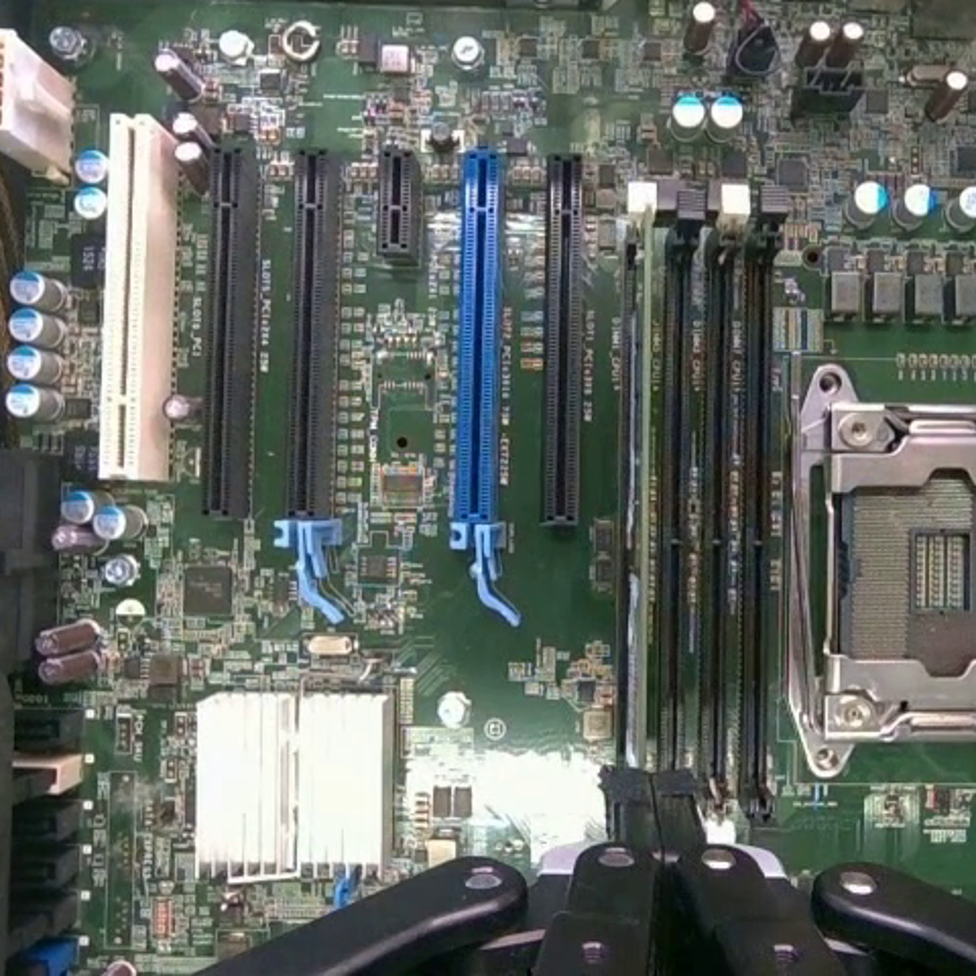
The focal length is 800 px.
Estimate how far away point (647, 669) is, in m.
0.198
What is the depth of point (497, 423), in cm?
20.1
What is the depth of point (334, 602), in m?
0.199
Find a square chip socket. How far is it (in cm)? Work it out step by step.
Position in the image: (944, 588)
Opposite edges: (948, 405), (948, 741)
Size in pixels = 741 - 405 = 336 px
Physical size ~ 8.4 cm
Depth = focal length * physical size / size in pixels = 800 * 8.4 / 336 = 20.0 cm
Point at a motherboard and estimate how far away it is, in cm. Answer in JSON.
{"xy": [737, 395], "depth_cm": 20.2}
